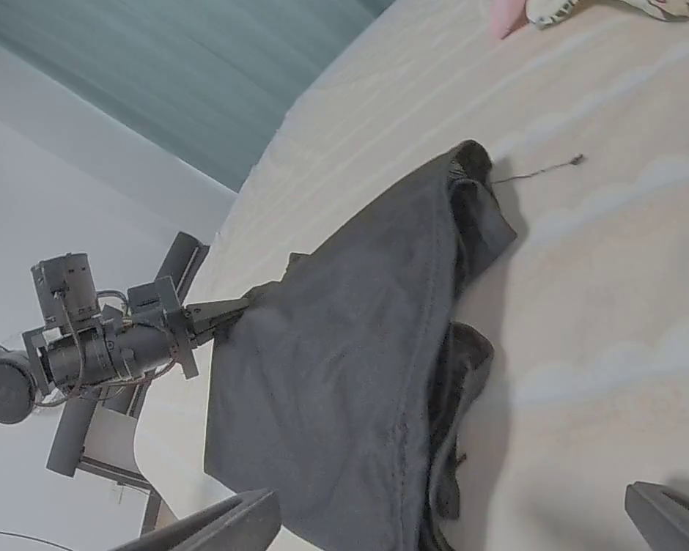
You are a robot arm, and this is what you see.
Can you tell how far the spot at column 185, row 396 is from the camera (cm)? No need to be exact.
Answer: approx. 63cm
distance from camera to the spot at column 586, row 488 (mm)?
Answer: approx. 93mm
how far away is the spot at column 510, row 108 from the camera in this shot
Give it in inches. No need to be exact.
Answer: approx. 9in
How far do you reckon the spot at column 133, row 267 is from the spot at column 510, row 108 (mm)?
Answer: approx. 2638mm
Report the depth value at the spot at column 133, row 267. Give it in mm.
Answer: approx. 2414mm
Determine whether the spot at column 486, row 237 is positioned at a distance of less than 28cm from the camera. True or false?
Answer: true
